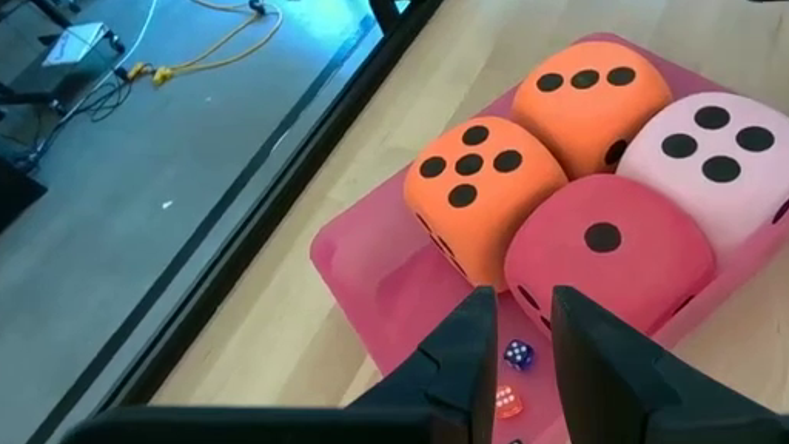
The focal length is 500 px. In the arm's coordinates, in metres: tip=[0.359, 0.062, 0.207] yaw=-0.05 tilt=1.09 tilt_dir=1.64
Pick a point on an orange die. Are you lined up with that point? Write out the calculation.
Orange die: at (595, 91)
Spot straight below the gripper: below the picture
Offset right in the picture ≈ 0.046 m
Offset up in the picture ≈ 0.207 m
Picture right, in the arm's axes = (cos(yaw), sin(yaw)) = (cos(-0.05), sin(-0.05)) = (0.999, -0.050)
Picture up, in the arm's axes = (-sin(yaw), cos(yaw)) = (0.050, 0.999)
Move = offset right · picture right + offset up · picture up = 0.046 · (0.999, -0.050) + 0.207 · (0.050, 0.999) = (0.056, 0.204) m
New position = tip + move = (0.359, 0.062) + (0.056, 0.204) = (0.415, 0.266) m
Distance to move = √(0.056² + 0.204²) = 0.212 m
Lined up (within 0.02 m)? 0.212 ≥ 0.02, so no
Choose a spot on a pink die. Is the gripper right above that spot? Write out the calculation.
Pink die: at (609, 241)
Spot straight below the gripper: below the picture
Offset right in the picture ≈ 0.035 m
Offset up in the picture ≈ 0.100 m
Picture right, in the arm's axes = (cos(yaw), sin(yaw)) = (cos(-0.05), sin(-0.05)) = (0.999, -0.050)
Picture up, in the arm's axes = (-sin(yaw), cos(yaw)) = (0.050, 0.999)
Move = offset right · picture right + offset up · picture up = 0.035 · (0.999, -0.050) + 0.100 · (0.050, 0.999) = (0.040, 0.098) m
New position = tip + move = (0.359, 0.062) + (0.040, 0.098) = (0.399, 0.160) m
Distance to move = √(0.040² + 0.098²) = 0.106 m
Lined up (within 0.02 m)? 0.106 ≥ 0.02, so no
